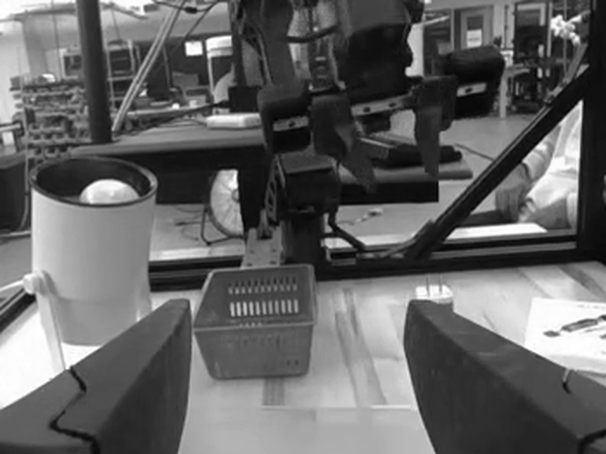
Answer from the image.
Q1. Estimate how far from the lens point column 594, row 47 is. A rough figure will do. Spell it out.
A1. sixty-five centimetres

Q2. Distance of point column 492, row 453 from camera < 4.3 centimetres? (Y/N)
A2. N

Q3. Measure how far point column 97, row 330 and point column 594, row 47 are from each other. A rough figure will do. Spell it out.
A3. sixty-one centimetres

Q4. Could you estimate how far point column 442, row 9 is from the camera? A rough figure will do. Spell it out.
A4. four hundred fifteen centimetres

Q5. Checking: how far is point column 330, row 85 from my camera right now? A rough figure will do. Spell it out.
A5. forty-three centimetres

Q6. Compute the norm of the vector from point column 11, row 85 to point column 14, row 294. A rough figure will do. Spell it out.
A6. four hundred twenty-three centimetres

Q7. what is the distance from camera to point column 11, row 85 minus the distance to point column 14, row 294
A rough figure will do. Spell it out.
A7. three hundred fifty-six centimetres

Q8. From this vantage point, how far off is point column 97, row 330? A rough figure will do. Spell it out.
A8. forty-eight centimetres

